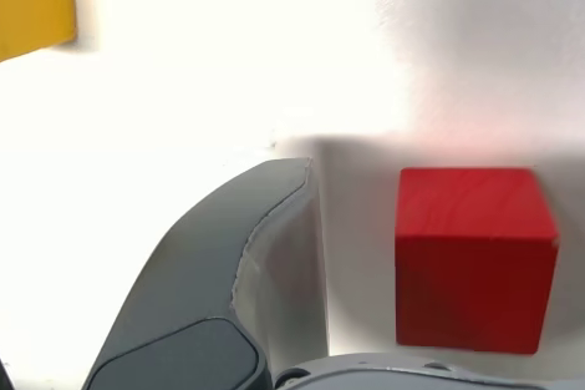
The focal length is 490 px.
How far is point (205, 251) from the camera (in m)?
0.091
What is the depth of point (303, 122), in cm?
15.7
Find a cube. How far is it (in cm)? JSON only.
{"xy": [474, 264], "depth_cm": 12.4}
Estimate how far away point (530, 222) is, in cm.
12.4
